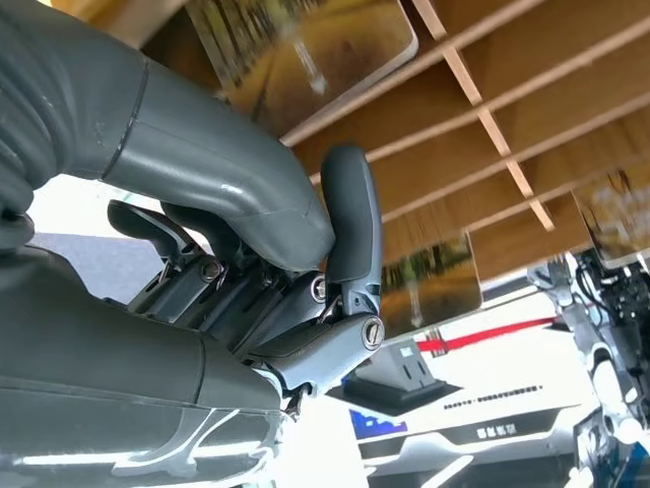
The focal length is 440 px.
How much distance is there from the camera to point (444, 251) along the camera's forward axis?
0.187 m

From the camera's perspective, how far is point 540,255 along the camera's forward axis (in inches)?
7.50

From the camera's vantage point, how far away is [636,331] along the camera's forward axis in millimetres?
1772

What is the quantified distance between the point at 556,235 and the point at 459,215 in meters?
0.044

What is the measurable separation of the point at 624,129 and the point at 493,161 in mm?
48

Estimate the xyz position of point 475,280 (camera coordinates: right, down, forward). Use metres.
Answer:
(0.061, 0.014, 0.173)

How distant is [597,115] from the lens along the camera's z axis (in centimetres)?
14.3

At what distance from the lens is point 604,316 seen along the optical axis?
6.037ft

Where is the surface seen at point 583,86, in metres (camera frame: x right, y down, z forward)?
(0.088, -0.053, 0.145)

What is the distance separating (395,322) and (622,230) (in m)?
0.091

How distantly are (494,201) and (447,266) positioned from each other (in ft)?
0.110

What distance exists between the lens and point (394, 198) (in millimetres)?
182

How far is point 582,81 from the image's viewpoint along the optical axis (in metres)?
0.145

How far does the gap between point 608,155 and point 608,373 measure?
6.496ft

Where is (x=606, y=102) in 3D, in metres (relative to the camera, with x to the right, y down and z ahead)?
(0.094, -0.047, 0.142)

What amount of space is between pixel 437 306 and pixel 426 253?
1.06 inches

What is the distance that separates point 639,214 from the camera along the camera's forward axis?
14.4 cm

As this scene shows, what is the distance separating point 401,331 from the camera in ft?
0.599
